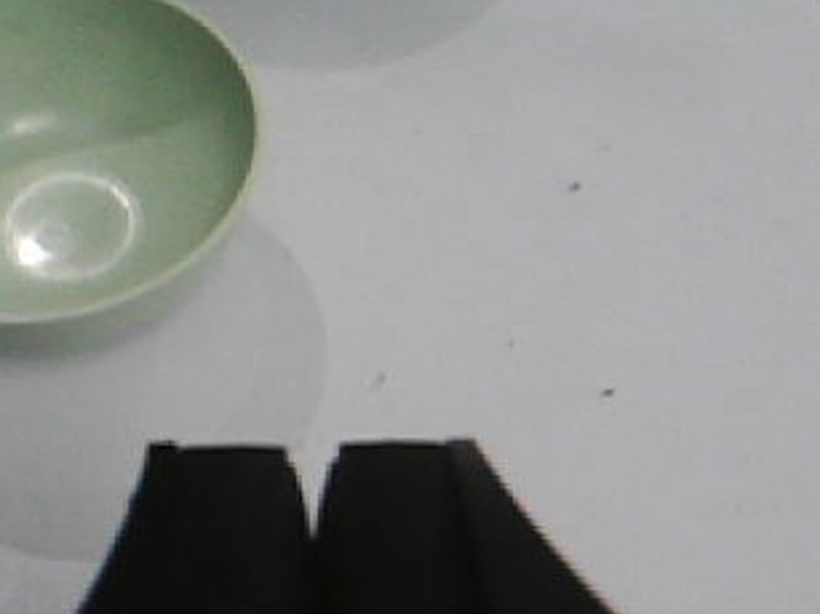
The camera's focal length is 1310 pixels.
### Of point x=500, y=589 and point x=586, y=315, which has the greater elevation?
Point x=500, y=589 is higher.

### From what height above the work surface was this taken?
The camera is at 364 mm.

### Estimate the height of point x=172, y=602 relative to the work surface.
Its height is 275 mm.

